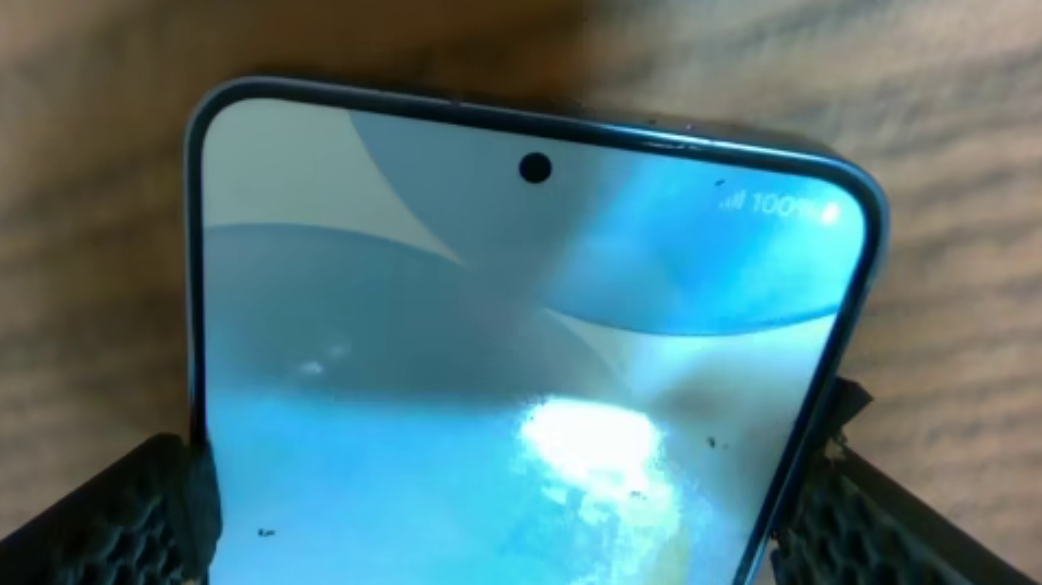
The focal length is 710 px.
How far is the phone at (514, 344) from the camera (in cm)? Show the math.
Actual span ≈ 7.9 cm
Edge pixels: (191, 344), (844, 344)
Span in the image = 844 - 191 = 653 px
Distance from the camera = focal length · actual span / span in the image = 710 · 7.9 / 653 = 8.6 cm
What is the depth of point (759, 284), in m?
0.081
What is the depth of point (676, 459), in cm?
8.9
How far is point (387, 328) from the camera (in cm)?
8.5
